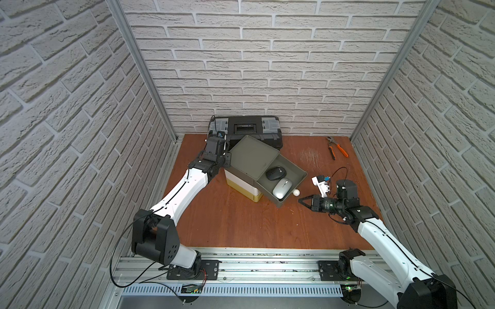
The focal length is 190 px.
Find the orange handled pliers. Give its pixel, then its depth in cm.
(330, 145), 119.7 cm
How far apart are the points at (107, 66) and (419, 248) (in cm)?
141.9
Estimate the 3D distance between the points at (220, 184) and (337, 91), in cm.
81.5
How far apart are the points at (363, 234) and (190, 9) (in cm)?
100.6
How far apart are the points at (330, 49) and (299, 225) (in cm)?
82.1
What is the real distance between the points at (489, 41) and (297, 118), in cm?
74.9
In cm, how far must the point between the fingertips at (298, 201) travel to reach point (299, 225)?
16.4
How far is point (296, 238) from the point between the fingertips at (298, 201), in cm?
18.7
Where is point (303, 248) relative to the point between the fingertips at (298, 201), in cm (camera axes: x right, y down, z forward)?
2.8, 21.2, 2.9
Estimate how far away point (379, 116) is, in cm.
101.5
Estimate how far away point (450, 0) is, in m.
0.649
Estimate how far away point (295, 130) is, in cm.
122.7
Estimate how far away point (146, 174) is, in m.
0.959
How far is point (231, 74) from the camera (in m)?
0.942
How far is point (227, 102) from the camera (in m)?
1.068
